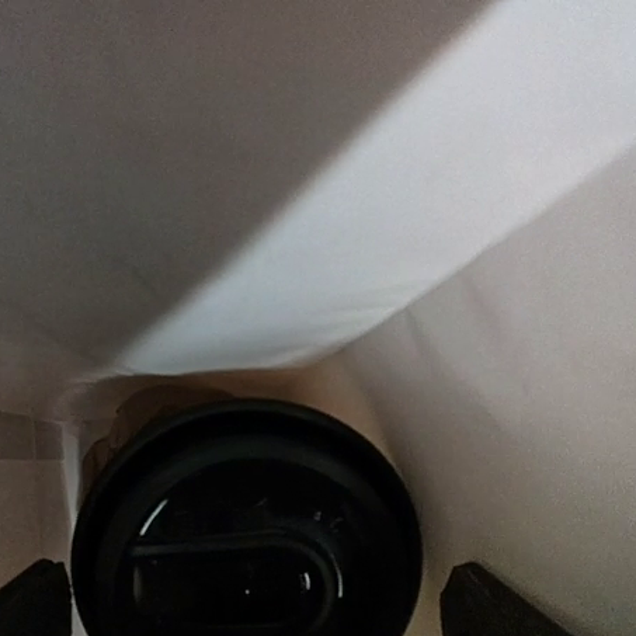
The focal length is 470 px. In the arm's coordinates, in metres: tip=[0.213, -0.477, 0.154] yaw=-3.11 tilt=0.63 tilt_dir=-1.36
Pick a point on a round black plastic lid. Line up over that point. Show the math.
Round black plastic lid: at (247, 541)
Where the gripper would land: (261, 587)
Error right in the picture ~ -0.003 m
Error up in the picture ~ 0.011 m
Picture right, in the arm's axes = (cos(yaw), sin(yaw)) = (cos(-3.11), sin(-3.11)) = (-1.000, -0.032)
Picture up, in the arm's axes = (-sin(yaw), cos(yaw)) = (0.032, -1.000)
Move = error right * picture right + error up * picture up = -0.003 * (-1.000, -0.032) + 0.011 * (0.032, -1.000) = (0.003, -0.011) m
New position = tip + move = (0.213, -0.477) + (0.003, -0.011) = (0.216, -0.488) m
Length of the move = sqrt(0.003**2 + (-0.011)**2) = 0.011 m
Already lined up (within 0.02 m)? 0.011 < 0.02, so yes
